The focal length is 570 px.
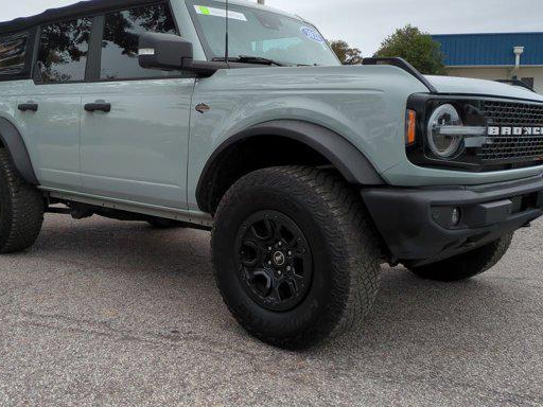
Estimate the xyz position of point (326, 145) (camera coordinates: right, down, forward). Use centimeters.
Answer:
(25, -26, 263)

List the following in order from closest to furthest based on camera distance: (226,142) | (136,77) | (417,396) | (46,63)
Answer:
1. (417,396)
2. (226,142)
3. (136,77)
4. (46,63)

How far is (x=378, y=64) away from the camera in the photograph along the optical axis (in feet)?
8.76

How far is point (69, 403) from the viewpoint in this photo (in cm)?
231

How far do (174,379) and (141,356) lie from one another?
312mm

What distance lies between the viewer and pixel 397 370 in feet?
8.92

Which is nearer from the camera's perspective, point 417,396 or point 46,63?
point 417,396

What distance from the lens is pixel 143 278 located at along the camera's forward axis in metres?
4.18

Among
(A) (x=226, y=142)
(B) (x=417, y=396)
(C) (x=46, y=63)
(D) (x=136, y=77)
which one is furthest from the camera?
(C) (x=46, y=63)

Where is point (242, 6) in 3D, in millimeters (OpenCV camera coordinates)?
(-198, -1334, 3840)

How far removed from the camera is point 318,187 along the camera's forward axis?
2.69 metres

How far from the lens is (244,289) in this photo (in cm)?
297

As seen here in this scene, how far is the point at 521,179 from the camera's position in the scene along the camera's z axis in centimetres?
306

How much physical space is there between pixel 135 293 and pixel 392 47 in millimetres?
29150

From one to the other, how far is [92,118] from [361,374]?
2.44 metres

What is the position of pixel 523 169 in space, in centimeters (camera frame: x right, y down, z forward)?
(132, -18, 305)

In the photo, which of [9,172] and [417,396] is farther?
[9,172]

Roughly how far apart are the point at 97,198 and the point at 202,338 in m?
1.56

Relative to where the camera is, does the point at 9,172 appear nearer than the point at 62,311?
No

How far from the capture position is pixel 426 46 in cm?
2821

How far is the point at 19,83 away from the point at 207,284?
2.33m

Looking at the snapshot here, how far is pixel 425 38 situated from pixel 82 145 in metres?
27.2

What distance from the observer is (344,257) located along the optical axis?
101 inches
